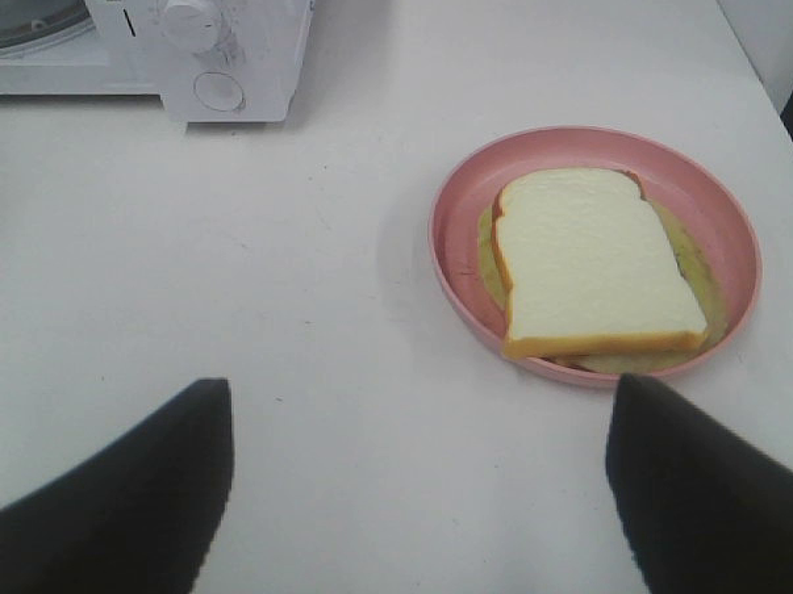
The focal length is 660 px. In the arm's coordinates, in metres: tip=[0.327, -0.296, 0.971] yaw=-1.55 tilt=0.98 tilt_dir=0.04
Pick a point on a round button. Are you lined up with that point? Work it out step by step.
Round button: at (217, 91)
Going straight down, the gripper lands: below the picture
Gap right in the picture ~ -0.151 m
Gap up in the picture ~ 0.345 m
Picture right, in the arm's axes = (cos(yaw), sin(yaw)) = (cos(-1.55), sin(-1.55)) = (0.021, -1.000)
Picture up, in the arm's axes = (-sin(yaw), cos(yaw)) = (1.000, 0.021)
Move = gap right * picture right + gap up * picture up = -0.151 * (0.021, -1.000) + 0.345 * (1.000, 0.021) = (0.342, 0.158) m
Target = tip + move = (0.327, -0.296) + (0.342, 0.158) = (0.669, -0.138) m
Distance to move = sqrt(0.342**2 + 0.158**2) = 0.377 m
Lined up (within 0.02 m)? 0.377 >= 0.02, so no
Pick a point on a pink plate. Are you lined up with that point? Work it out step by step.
Pink plate: at (673, 180)
Going straight down, the gripper lands: below the picture
Gap right in the picture ~ 0.180 m
Gap up in the picture ~ 0.266 m
Picture right, in the arm's axes = (cos(yaw), sin(yaw)) = (cos(-1.55), sin(-1.55)) = (0.021, -1.000)
Picture up, in the arm's axes = (-sin(yaw), cos(yaw)) = (1.000, 0.021)
Move = gap right * picture right + gap up * picture up = 0.180 * (0.021, -1.000) + 0.266 * (1.000, 0.021) = (0.270, -0.174) m
Target = tip + move = (0.327, -0.296) + (0.270, -0.174) = (0.597, -0.470) m
Distance to move = sqrt(0.270**2 + (-0.174)**2) = 0.321 m
Lined up (within 0.02 m)? 0.321 >= 0.02, so no
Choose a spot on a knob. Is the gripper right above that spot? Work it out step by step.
Knob: at (193, 25)
Going straight down, the gripper lands: below the picture
Gap right in the picture ~ -0.147 m
Gap up in the picture ~ 0.332 m
Picture right, in the arm's axes = (cos(yaw), sin(yaw)) = (cos(-1.55), sin(-1.55)) = (0.021, -1.000)
Picture up, in the arm's axes = (-sin(yaw), cos(yaw)) = (1.000, 0.021)
Move = gap right * picture right + gap up * picture up = -0.147 * (0.021, -1.000) + 0.332 * (1.000, 0.021) = (0.329, 0.154) m
Target = tip + move = (0.327, -0.296) + (0.329, 0.154) = (0.656, -0.142) m
Distance to move = sqrt(0.329**2 + 0.154**2) = 0.363 m
Lined up (within 0.02 m)? 0.363 >= 0.02, so no
